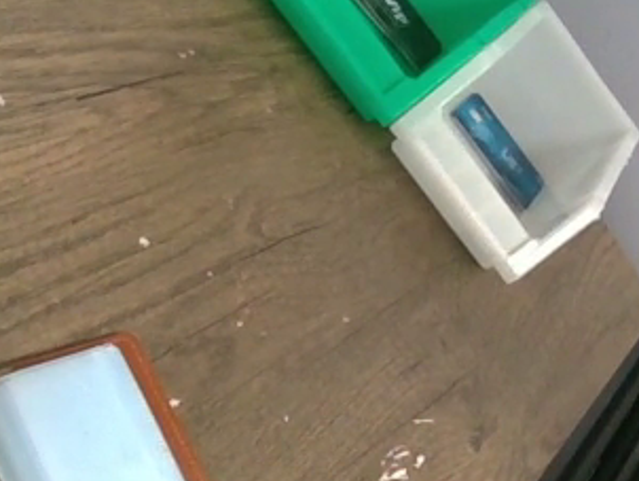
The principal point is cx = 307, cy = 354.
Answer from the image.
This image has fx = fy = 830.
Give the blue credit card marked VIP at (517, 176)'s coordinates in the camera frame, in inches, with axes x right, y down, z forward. 6.1, -5.1, 24.0
